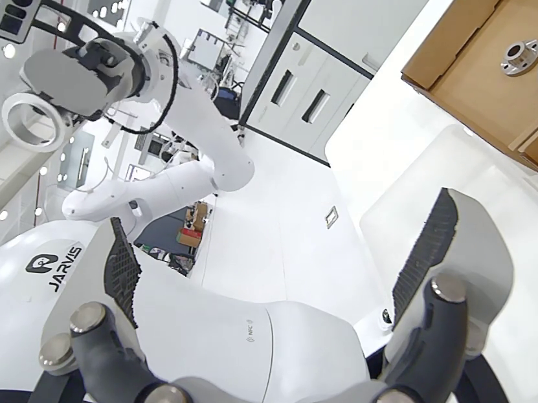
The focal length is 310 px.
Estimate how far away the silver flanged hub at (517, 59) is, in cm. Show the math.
True span: about 6.0 cm
Endpoints: (504, 73), (537, 40)
Span in pixels = sqrt((537 - 504)^2 + (73 - 40)^2) = 47 px
Distance from the camera = focal length * true span / span in pixels = 310 * 6.0 / 47 = 39.6 cm
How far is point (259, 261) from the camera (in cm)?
336.8
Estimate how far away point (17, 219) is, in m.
5.493
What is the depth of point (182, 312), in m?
0.460
